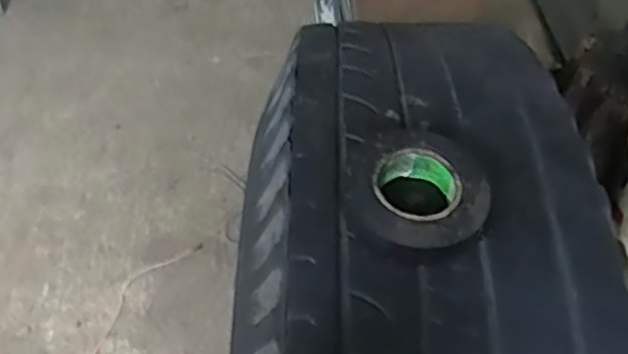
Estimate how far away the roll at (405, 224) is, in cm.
29.1
